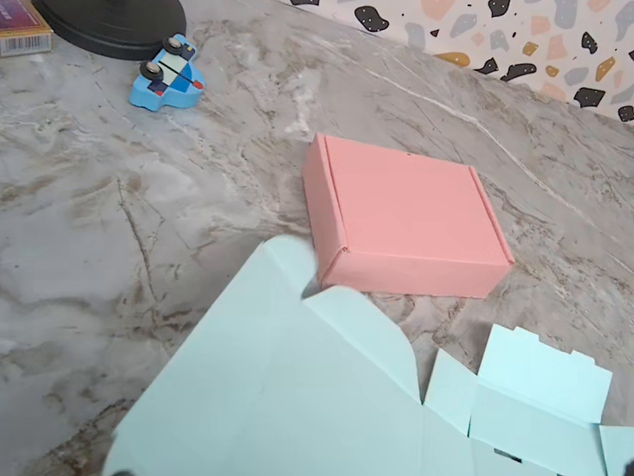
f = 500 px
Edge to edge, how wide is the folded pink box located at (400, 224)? 111 millimetres
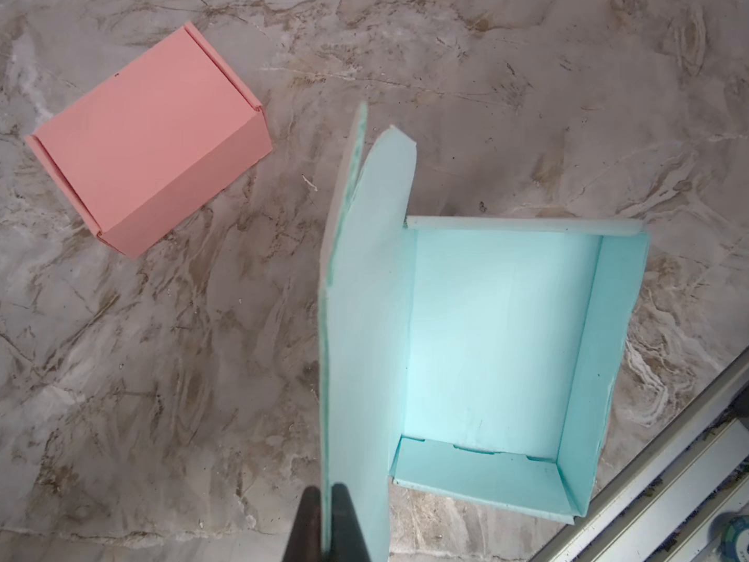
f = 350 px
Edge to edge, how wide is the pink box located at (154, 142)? 152 millimetres
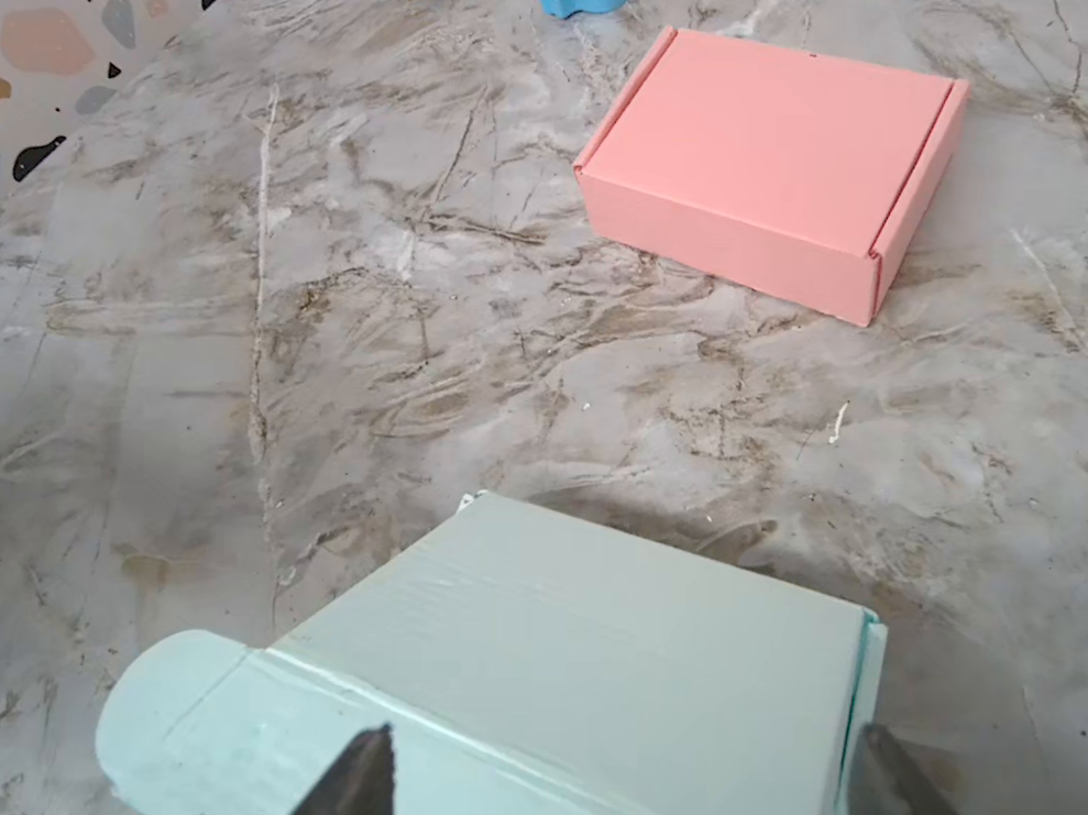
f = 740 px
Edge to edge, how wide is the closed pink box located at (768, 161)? 111 millimetres
